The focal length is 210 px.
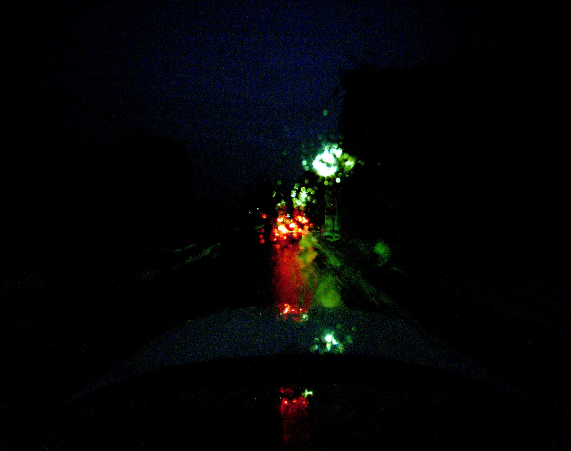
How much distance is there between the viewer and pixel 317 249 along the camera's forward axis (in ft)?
40.1

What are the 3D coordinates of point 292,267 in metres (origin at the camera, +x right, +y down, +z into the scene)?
(0.12, 1.57, 7.83)

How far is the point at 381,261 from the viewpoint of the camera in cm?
738

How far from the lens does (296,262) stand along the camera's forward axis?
8.78 metres

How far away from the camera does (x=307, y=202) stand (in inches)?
2111

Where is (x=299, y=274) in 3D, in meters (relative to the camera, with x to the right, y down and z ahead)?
(0.32, 1.60, 6.86)

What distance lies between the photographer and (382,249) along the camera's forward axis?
739cm

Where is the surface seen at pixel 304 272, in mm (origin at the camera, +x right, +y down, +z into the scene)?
(473, 1539, 6923)

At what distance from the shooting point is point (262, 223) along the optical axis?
51.6 m

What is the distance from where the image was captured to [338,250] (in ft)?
36.3

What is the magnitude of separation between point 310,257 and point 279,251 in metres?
2.51

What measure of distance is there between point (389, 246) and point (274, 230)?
36.5ft

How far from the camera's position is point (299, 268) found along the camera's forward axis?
7572 millimetres

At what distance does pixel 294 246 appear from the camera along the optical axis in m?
14.0

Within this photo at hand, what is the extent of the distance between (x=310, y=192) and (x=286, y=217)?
871 centimetres

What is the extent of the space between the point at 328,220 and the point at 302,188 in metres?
31.0
